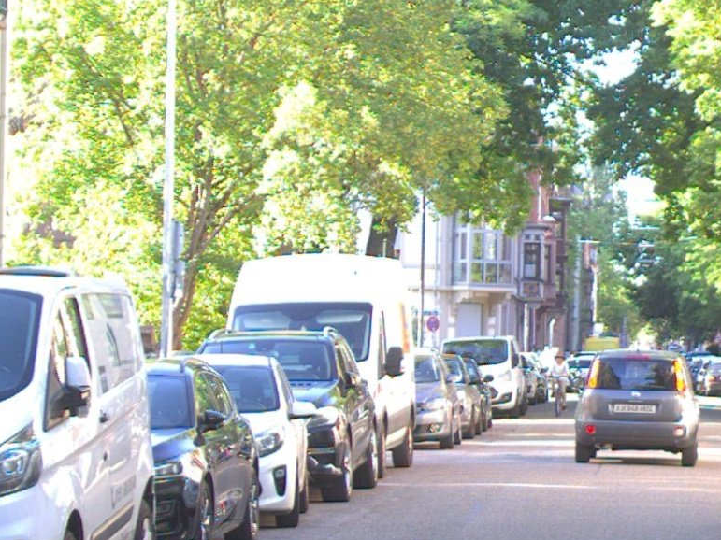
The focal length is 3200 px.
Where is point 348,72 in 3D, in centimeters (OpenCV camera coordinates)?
(-20, -337, 5516)

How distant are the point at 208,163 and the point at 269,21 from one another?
262 cm

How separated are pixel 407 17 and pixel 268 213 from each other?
19.2 ft

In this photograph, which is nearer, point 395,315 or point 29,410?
point 29,410

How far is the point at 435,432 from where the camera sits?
4083 cm

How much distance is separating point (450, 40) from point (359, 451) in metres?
23.4

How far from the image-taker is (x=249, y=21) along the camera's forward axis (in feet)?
185

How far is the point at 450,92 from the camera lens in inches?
2188

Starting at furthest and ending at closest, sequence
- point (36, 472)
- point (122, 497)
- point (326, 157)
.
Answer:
point (326, 157) → point (122, 497) → point (36, 472)

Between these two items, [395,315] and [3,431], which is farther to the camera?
[395,315]

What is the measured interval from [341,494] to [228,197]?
24236mm

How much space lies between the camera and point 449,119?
53.3 meters

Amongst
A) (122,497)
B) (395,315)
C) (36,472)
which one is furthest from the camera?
(395,315)

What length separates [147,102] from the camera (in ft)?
186

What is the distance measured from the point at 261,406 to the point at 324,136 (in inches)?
1122

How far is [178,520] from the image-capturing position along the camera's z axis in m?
19.7

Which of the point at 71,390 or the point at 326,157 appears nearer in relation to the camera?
the point at 71,390

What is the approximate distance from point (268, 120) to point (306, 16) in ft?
6.06

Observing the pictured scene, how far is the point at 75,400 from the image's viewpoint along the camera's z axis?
54.3 feet

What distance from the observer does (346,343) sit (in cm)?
3356

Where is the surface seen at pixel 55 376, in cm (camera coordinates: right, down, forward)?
(-156, 54, 1641)

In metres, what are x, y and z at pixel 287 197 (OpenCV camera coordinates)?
(-1.23, -1.21, 54.11)

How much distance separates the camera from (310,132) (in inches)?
2089
